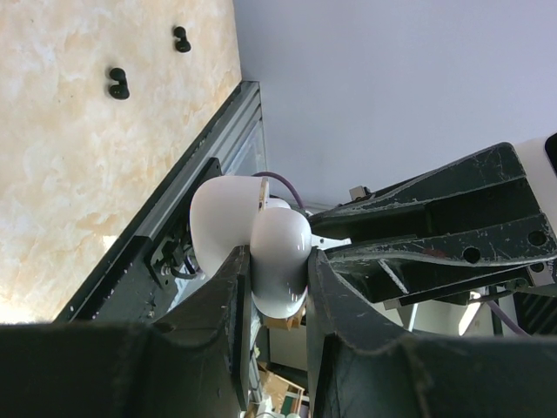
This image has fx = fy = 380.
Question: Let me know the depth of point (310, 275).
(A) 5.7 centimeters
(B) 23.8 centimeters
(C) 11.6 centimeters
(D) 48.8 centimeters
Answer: (C) 11.6 centimeters

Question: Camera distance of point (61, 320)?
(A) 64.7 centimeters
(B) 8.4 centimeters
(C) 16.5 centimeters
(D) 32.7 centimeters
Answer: (D) 32.7 centimeters

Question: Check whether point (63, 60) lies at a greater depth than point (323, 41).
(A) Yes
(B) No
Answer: (B) No

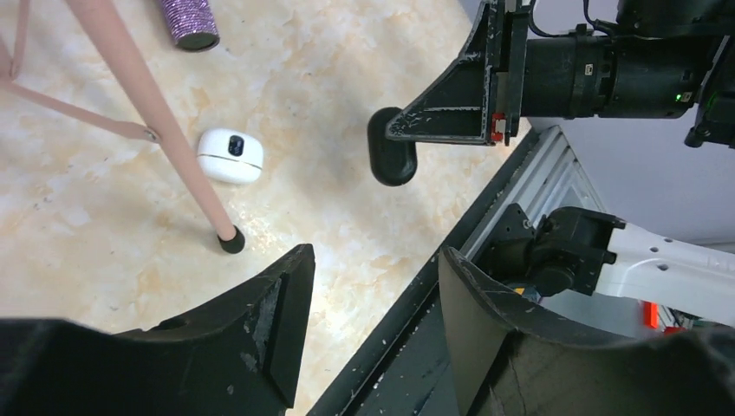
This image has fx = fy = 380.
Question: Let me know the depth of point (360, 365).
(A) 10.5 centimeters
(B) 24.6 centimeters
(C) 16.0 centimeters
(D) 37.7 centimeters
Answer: (D) 37.7 centimeters

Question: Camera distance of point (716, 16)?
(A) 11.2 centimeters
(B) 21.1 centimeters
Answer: (B) 21.1 centimeters

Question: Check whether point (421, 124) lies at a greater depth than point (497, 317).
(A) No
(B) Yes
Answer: (B) Yes

